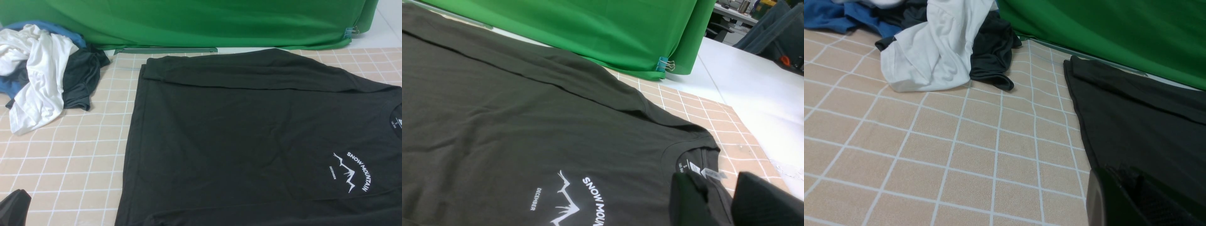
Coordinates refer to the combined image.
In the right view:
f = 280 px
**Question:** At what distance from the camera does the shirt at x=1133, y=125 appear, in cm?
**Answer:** 42.7cm

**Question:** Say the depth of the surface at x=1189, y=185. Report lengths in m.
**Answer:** 0.347m

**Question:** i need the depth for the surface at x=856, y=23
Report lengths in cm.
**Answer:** 45.5cm

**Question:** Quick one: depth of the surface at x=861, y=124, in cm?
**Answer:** 30.0cm

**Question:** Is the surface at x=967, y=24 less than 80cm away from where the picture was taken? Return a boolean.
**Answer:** true

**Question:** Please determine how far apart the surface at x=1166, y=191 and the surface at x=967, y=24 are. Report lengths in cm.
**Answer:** 40.9cm

